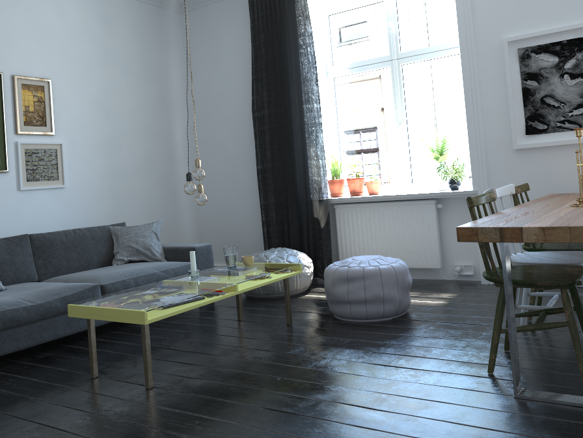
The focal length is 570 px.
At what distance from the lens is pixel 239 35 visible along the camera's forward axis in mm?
5927

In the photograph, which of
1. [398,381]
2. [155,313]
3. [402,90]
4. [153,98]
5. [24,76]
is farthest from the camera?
[153,98]

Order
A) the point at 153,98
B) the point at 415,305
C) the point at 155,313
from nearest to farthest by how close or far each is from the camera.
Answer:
the point at 155,313
the point at 415,305
the point at 153,98

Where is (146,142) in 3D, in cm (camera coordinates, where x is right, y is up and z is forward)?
(-150, 79, 589)

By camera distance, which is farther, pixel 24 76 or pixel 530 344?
pixel 24 76

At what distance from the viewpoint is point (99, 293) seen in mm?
3978

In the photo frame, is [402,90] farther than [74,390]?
Yes

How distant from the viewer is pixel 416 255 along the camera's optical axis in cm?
512

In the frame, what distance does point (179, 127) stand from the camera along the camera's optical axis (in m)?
6.29

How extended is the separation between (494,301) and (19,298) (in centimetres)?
318

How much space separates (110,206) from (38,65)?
57.0 inches

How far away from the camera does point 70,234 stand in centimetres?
471

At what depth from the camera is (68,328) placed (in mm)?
3811

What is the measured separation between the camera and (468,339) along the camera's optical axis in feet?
10.8

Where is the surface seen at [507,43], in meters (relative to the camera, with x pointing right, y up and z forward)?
(1.71, 1.38, 4.44)

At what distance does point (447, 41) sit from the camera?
17.1ft

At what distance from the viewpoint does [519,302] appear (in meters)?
4.08

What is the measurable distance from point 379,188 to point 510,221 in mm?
2996

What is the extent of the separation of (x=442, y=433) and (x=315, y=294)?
275cm

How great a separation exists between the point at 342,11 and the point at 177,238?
2975 mm

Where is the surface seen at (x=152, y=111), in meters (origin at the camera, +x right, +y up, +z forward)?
(-1.47, 1.14, 5.96)

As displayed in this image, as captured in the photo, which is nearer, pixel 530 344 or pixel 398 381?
pixel 398 381

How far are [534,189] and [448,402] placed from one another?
2.58m
